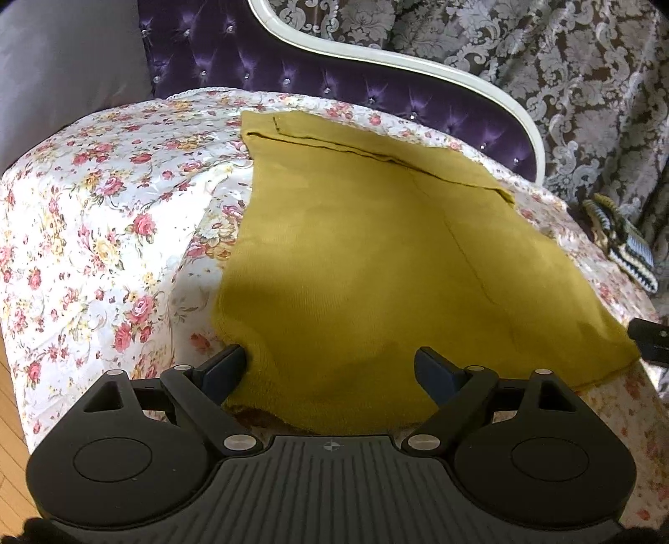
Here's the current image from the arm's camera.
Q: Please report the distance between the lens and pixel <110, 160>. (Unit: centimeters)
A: 25.0 centimeters
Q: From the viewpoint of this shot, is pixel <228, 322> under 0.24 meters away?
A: Yes
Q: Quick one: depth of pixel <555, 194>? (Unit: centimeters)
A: 67.4 centimeters
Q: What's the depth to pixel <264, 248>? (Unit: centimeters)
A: 19.3 centimeters
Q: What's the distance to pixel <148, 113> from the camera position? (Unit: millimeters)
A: 363 millimeters
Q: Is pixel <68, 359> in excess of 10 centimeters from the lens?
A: Yes
